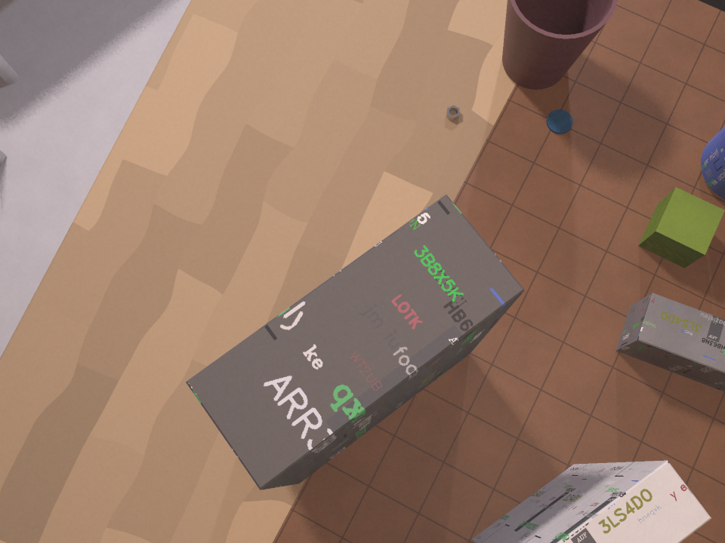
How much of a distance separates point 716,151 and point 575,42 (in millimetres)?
136

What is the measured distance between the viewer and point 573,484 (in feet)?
1.585

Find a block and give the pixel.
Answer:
(681, 228)

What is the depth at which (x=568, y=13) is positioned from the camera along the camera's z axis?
60.2 centimetres

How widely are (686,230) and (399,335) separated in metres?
0.289

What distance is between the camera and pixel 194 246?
59.7 cm

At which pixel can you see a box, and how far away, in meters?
(356, 347), 0.366 meters

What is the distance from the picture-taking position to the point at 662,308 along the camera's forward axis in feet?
1.746

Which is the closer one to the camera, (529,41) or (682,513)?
(682,513)

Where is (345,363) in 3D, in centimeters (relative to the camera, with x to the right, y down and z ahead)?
(-0.8, 4.2, 36.4)

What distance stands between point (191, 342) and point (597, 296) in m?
0.299

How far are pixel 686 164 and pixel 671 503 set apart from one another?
319mm

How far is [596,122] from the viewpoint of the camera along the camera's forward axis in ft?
2.027

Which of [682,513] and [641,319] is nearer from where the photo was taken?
[682,513]

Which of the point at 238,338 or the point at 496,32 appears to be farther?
the point at 496,32

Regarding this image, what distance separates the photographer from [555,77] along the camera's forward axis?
604 millimetres

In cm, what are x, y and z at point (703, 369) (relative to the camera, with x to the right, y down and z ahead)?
(22.8, 6.5, 53.2)

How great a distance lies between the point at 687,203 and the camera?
22.14 inches

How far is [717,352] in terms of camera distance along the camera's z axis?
20.66 inches
